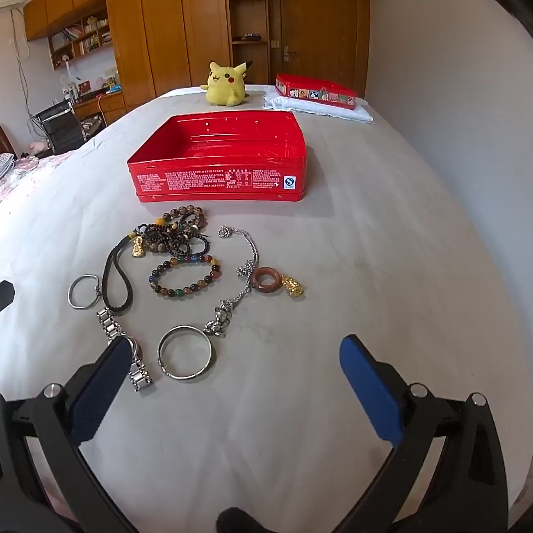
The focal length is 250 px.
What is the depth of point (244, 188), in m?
0.325
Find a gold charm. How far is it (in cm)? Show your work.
Position in the image: (293, 287)
Edges: (285, 275), (299, 296)
Span in the image = √((299 - 285)² + (296 - 275)²) = 25 px
Physical span ≈ 2.5 cm
Depth = focal length × physical span / span in the image = 250 × 2.5 / 25 = 25.0 cm
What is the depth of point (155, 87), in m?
1.818
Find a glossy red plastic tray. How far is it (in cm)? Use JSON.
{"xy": [161, 169], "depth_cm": 31.0}
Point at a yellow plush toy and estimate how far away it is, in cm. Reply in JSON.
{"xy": [225, 89], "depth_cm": 63.9}
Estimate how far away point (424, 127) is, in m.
1.039
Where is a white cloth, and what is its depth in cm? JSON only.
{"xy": [273, 436], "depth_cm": 15.6}
